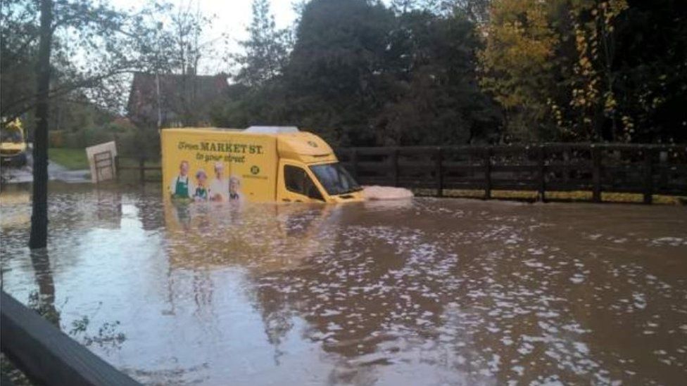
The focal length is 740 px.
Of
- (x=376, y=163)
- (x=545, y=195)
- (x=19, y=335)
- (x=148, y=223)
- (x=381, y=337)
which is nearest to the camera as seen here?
(x=19, y=335)

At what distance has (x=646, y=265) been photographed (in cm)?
1066

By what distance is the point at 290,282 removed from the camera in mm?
9867

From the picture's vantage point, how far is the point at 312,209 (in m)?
18.5

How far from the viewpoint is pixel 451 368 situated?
20.8ft

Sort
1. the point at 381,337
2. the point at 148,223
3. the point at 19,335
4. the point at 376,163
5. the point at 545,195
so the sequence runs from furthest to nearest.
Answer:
the point at 376,163, the point at 545,195, the point at 148,223, the point at 381,337, the point at 19,335

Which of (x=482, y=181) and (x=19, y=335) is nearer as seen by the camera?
(x=19, y=335)

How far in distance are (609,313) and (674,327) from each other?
748mm

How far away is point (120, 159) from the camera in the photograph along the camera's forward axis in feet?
113

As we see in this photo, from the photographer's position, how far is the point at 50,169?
3944cm

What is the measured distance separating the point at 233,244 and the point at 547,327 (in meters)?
7.14

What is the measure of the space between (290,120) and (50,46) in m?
20.9

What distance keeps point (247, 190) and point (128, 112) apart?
36.3 ft

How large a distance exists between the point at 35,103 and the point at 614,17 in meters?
18.1

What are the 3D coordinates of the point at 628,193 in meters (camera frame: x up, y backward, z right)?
(-0.02, -19.03, 7.28)

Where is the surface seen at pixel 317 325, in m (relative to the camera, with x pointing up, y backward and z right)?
(-1.39, -7.80, -0.27)

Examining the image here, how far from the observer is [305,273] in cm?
1052

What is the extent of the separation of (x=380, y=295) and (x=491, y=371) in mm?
2933

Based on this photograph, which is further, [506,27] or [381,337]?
[506,27]

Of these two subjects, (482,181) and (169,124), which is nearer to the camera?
(482,181)

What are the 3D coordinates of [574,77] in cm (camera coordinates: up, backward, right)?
(331, -2134, 661)

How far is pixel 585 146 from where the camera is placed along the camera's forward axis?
63.7ft

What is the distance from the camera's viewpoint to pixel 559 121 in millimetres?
22344
